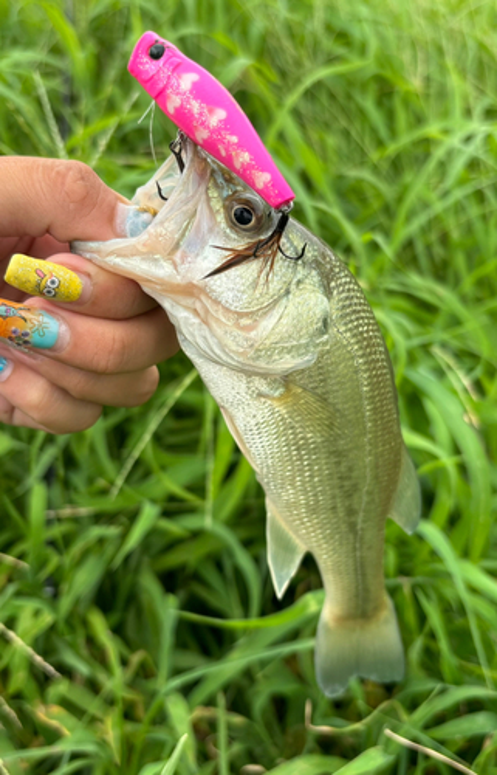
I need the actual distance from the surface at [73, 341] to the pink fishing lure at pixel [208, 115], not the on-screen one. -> 9.6 cm
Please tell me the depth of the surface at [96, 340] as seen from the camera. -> 35.1 cm
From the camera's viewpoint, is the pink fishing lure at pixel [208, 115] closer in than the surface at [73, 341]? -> yes
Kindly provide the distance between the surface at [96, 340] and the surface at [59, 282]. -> 3.3 cm
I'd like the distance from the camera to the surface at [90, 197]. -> 32.9 cm
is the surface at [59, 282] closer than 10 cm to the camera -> no
